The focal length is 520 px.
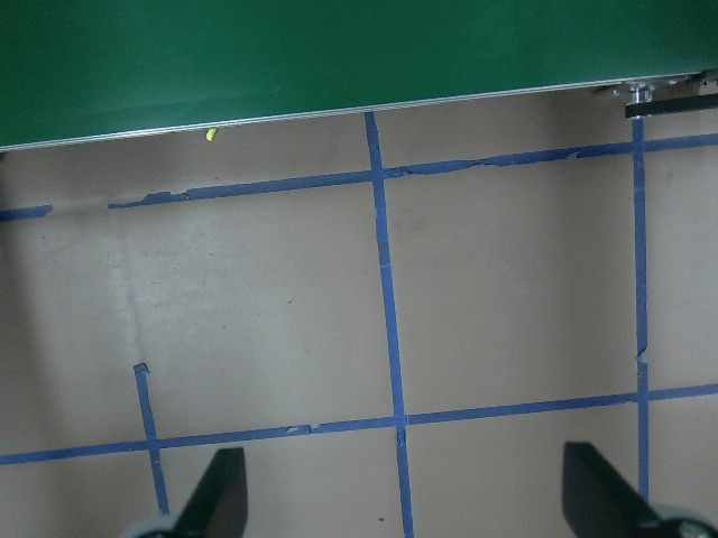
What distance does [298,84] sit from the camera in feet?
1.306

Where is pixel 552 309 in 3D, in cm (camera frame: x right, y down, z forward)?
(18.1, 4.0, 49.7)

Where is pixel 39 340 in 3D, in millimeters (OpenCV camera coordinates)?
(-314, 70, 502)

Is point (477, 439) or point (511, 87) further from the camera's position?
point (477, 439)

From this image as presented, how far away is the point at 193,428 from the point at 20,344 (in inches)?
7.31

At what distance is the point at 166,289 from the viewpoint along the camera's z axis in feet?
1.624

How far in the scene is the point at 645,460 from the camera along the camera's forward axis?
1.706 feet

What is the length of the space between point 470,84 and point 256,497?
1.439 feet

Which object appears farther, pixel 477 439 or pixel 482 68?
pixel 477 439

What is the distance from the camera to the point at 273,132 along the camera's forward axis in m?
0.473

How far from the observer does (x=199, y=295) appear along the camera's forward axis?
0.496m

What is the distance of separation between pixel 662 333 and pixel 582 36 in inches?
11.40

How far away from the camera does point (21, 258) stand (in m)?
0.490

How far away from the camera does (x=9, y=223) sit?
486mm

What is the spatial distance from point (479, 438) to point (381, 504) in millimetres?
120

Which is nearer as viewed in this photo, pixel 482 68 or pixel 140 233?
pixel 482 68

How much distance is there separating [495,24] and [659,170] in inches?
8.48

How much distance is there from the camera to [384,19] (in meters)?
0.393

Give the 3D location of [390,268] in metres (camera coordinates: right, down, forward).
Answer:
(0.026, 0.000, 0.492)

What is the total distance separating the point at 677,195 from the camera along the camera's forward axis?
0.481m

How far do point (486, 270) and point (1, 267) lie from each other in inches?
18.14
